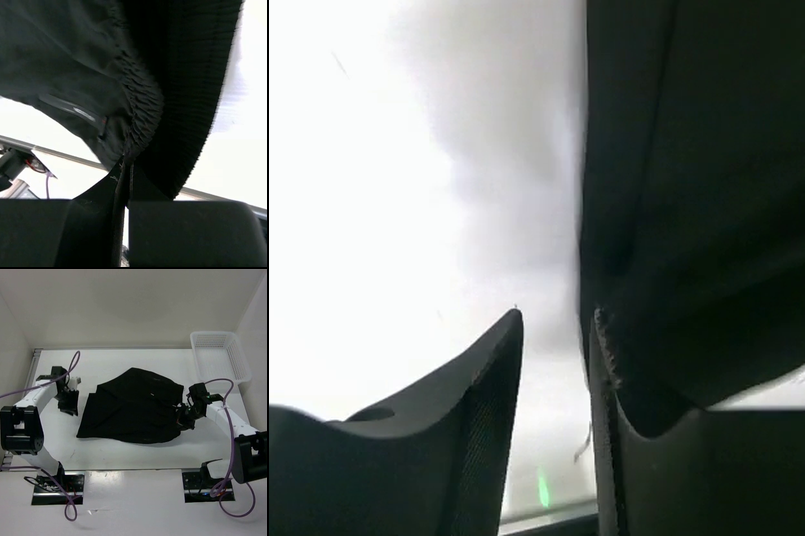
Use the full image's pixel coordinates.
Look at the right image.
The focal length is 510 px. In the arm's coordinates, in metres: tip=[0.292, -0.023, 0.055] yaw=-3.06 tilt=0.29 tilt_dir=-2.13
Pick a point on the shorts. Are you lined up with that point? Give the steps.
Shorts: at (780, 139)
Spot straight below the gripper: (535, 223)
Error right in the picture ~ 0.089 m
Error up in the picture ~ 0.029 m
Picture right, in the arm's axes = (cos(yaw), sin(yaw)) = (cos(-3.06), sin(-3.06)) = (-0.997, -0.082)
Picture up, in the arm's axes = (-sin(yaw), cos(yaw)) = (0.082, -0.997)
Move = error right * picture right + error up * picture up = 0.089 * (-0.997, -0.082) + 0.029 * (0.082, -0.997) = (-0.086, -0.036) m
Goal = tip + move = (0.292, -0.023) + (-0.086, -0.036) = (0.206, -0.059) m
Distance to move = sqrt((-0.086)**2 + (-0.036)**2) = 0.093 m
Lined up (within 0.02 m)? 0.093 >= 0.02, so no
